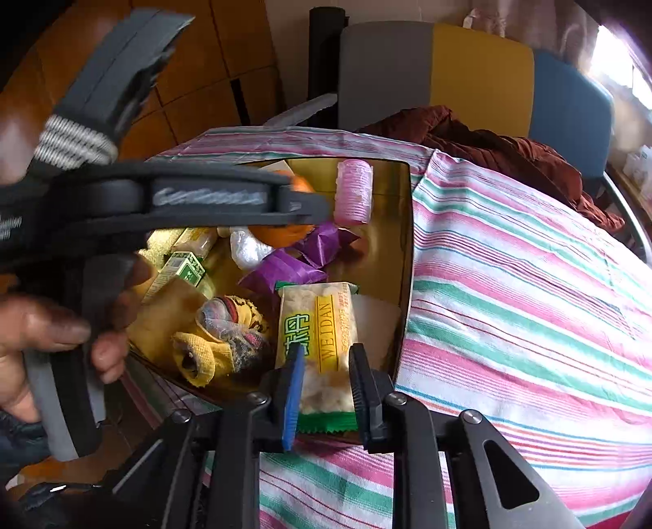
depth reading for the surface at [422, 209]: 0.286m
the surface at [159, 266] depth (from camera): 0.260m
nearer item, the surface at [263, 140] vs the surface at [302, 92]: the surface at [263, 140]
